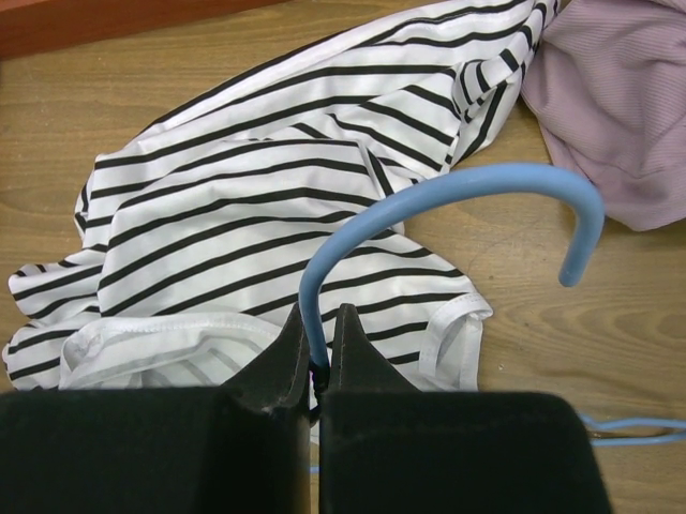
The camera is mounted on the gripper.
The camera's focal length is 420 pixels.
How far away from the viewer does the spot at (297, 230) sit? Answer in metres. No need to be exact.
0.26 metres
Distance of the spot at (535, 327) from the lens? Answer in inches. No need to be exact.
10 inches
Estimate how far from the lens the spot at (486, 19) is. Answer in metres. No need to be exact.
0.27 metres
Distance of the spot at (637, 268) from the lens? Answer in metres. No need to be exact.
0.25 metres
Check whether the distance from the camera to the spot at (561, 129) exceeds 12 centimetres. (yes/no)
yes
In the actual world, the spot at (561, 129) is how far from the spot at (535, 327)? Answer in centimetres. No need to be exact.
12 centimetres
